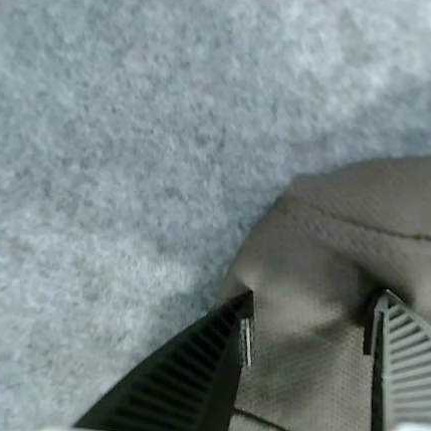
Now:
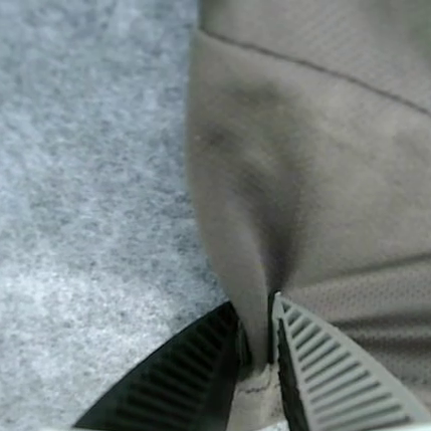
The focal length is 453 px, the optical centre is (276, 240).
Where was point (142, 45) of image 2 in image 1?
[136, 357]
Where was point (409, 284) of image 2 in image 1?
out of view
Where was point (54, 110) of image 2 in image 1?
[69, 379]
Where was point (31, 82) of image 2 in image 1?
[59, 363]
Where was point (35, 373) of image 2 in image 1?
out of view
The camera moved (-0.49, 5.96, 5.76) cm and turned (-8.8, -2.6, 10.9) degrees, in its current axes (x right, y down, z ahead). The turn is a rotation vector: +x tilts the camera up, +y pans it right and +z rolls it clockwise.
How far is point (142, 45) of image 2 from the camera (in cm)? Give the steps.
Same point in image 1: (136, 357)
Lens distortion: small
Corrected for the turn = (136, 357) rotated by (8.8, 2.6, -10.9) degrees = (179, 306)
Parallax in y = 306 − 45 = 261 px
Pixels from centre = 306 − 240 = 66 px
Depth = (focal length × move down − pixels from centre × move ahead) ÷ parallax = (453 × 5.96 − 66 × 5.76) ÷ 261 = (2699.88 − 380.16) ÷ 261 = 2319.72 ÷ 261 = 8.9 cm
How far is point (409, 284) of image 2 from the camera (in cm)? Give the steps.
Same point in image 1: out of view, so can't triangulate
Depth ≈ 11.8 cm
